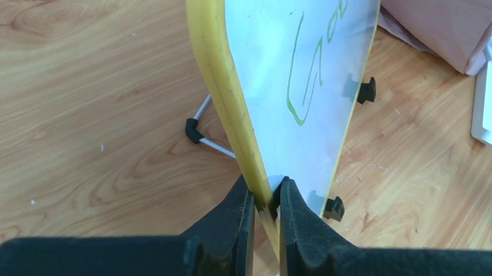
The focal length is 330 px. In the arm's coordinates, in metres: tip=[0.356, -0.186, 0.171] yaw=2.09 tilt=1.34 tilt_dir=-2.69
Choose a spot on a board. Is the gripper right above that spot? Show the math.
Board: at (283, 8)
Going straight down, the gripper lands at: (266, 184)
Gap right in the picture ≈ -0.016 m (as if seen from straight overhead; perspective puts the point's pixel right of the landing spot)
Gap up in the picture ≈ 0.035 m
Picture right, in the arm's axes = (cos(yaw), sin(yaw)) = (cos(2.09), sin(2.09)) = (-0.496, 0.868)
Picture up, in the arm's axes = (-sin(yaw), cos(yaw)) = (-0.868, -0.496)
Move = gap right × picture right + gap up × picture up = -0.016 × (-0.496, 0.868) + 0.035 × (-0.868, -0.496) = (-0.022, -0.031) m
Goal = tip + move = (0.356, -0.186) + (-0.022, -0.031) = (0.334, -0.217) m
Distance to move = √((-0.022)² + (-0.031)²) = 0.038 m
Lined up (within 0.02 m)? 0.038 ≥ 0.02, so no
